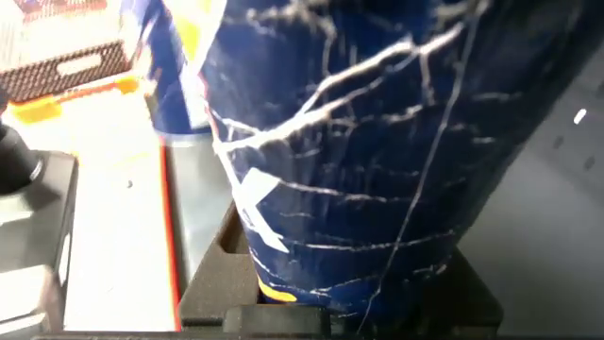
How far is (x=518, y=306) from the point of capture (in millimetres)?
192

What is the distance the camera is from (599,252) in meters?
0.199

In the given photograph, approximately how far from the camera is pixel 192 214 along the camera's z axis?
0.241m

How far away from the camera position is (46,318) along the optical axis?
1.068 ft

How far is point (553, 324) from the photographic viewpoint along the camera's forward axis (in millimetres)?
184

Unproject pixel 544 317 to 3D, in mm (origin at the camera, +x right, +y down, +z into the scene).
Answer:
(149, 91, 187)

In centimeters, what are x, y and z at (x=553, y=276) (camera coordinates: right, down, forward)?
(16.5, 7.0, 19.9)

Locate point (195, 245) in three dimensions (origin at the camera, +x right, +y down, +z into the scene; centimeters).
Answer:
(-7.5, 5.4, 22.2)

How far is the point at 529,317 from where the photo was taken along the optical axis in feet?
0.619

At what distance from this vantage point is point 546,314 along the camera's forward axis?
187mm

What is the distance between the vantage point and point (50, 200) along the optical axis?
0.392 metres

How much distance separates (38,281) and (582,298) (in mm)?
474

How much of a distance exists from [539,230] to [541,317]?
5.8 centimetres

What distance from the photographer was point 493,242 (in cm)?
21.6
